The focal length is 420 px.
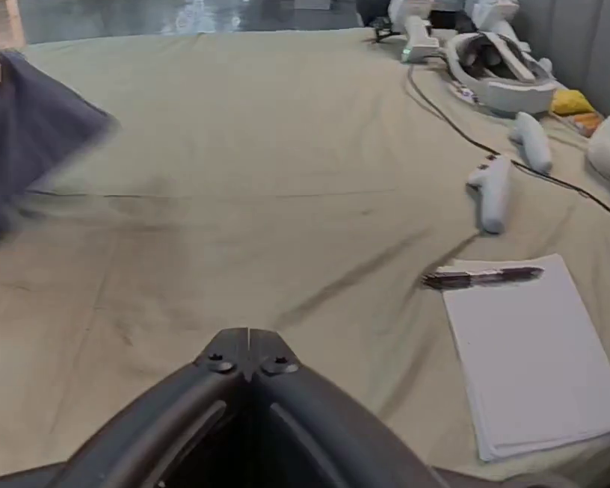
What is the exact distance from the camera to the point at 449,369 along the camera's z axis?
351 mm

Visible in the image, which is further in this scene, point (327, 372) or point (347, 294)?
point (347, 294)

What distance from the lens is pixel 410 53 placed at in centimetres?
89.5

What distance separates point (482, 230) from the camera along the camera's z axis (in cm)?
48.4

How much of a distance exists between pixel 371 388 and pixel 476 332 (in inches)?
4.56

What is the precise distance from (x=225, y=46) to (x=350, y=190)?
0.658 m

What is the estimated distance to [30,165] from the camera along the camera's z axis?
0.369 metres

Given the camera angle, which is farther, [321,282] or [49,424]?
[321,282]

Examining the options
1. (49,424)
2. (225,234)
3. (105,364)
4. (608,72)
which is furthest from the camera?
(608,72)

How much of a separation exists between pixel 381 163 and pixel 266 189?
172mm

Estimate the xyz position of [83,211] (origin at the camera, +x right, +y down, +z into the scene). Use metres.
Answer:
(-0.271, -0.031, 0.474)

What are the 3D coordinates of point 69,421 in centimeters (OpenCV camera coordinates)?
(-17.8, 15.1, 28.9)

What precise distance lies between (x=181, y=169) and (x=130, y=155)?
9.3cm

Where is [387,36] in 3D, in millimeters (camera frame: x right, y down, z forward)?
(242, -557, 1061)

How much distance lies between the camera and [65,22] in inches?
123.19

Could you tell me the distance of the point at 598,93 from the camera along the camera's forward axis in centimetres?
71.1

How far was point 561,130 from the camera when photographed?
0.674m

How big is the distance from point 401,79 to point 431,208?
425mm

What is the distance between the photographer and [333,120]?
675 mm

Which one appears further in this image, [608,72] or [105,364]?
[608,72]

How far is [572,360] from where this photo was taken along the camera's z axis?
0.348 metres

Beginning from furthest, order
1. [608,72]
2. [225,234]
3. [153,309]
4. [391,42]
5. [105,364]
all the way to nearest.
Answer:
[391,42]
[608,72]
[225,234]
[153,309]
[105,364]

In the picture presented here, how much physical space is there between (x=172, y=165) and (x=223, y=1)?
12.184ft
